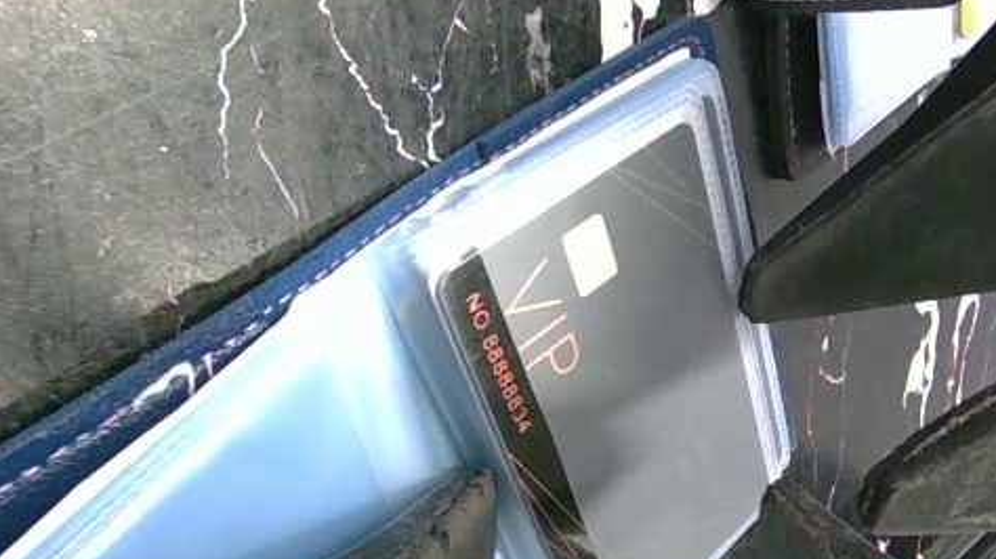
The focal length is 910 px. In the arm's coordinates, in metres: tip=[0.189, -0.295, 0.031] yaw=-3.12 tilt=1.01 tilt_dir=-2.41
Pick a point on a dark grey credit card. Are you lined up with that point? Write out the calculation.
Dark grey credit card: pixel (623, 381)
Spot straight below the gripper: (590, 487)
Gap right in the image ≈ 0.007 m
Gap up in the image ≈ 0.017 m
Image right, in the arm's axes = (cos(yaw), sin(yaw)) = (cos(-3.12), sin(-3.12)) = (-1.000, -0.022)
Image up, in the arm's axes = (-sin(yaw), cos(yaw)) = (0.022, -1.000)
Move = gap right * image right + gap up * image up = 0.007 * (-1.000, -0.022) + 0.017 * (0.022, -1.000) = (-0.007, -0.017) m
Goal = tip + move = (0.189, -0.295) + (-0.007, -0.017) = (0.182, -0.312) m
Length of the move = sqrt((-0.007)^2 + (-0.017)^2) = 0.018 m
Lined up (within 0.02 m)? 0.018 < 0.02, so yes
